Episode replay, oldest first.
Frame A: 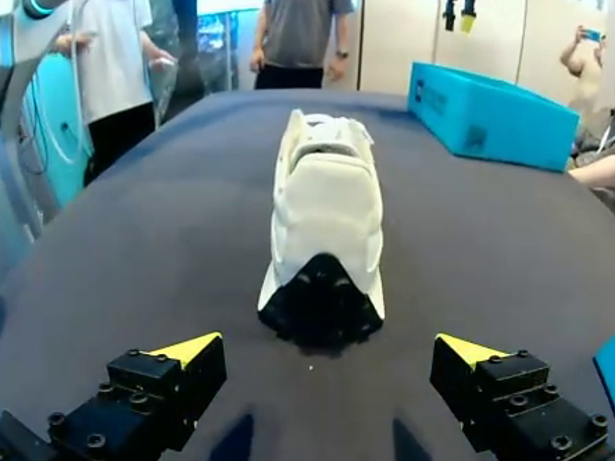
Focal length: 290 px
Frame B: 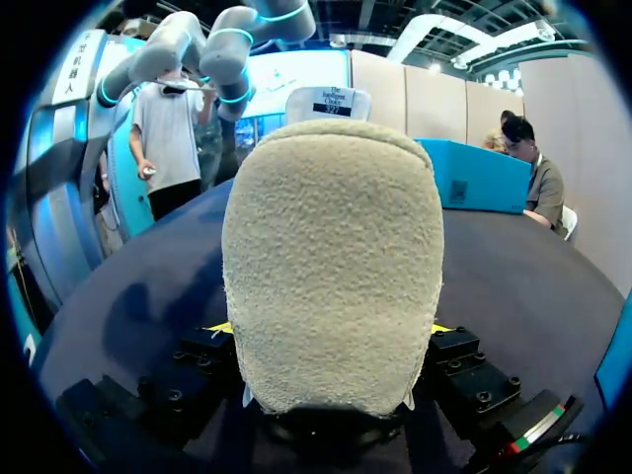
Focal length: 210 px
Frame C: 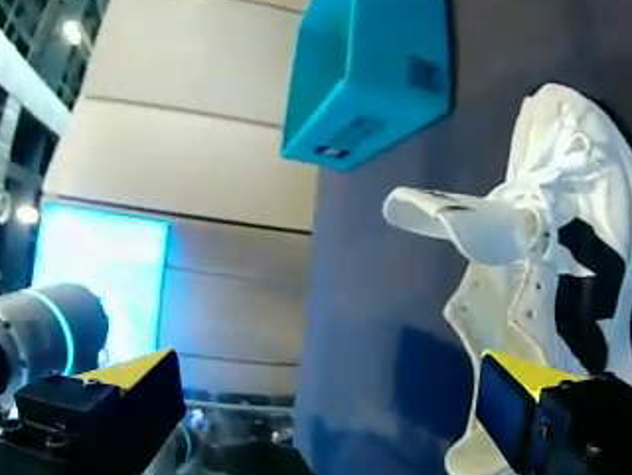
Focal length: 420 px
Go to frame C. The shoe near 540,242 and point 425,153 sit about 34.4 cm from each other.
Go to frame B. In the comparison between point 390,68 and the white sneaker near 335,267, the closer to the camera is the white sneaker near 335,267.
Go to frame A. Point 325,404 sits 15.5 cm from the camera.
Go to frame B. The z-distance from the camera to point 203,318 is 14.1 cm.
